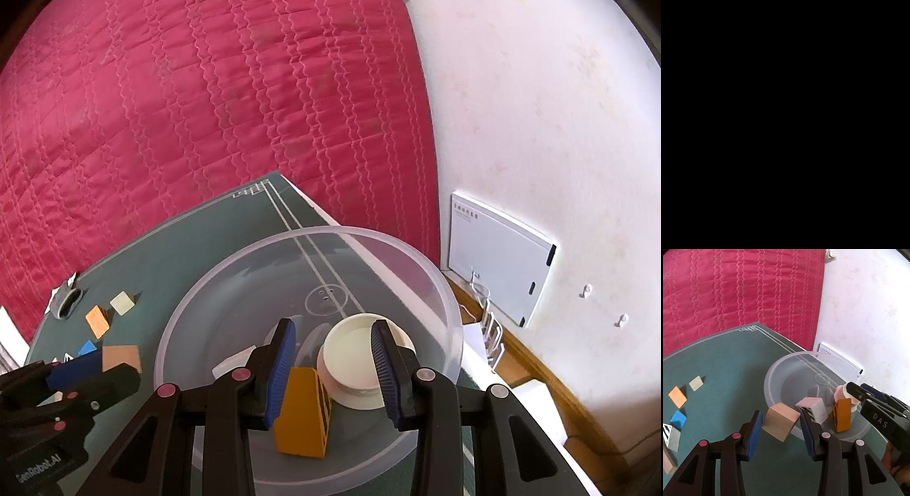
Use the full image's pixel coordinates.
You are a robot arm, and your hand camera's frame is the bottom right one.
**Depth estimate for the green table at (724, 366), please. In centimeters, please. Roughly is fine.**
Looks like 27 centimeters.

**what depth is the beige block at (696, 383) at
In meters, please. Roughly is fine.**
About 0.20 meters from the camera.

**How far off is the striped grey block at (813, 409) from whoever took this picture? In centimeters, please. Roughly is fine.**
About 17 centimeters from the camera.

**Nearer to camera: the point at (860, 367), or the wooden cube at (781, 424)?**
The wooden cube at (781, 424) is closer.

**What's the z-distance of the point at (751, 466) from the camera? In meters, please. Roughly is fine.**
It's roughly 0.12 meters from the lens.

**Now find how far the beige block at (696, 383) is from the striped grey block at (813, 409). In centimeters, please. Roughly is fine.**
It comes to 24 centimeters.

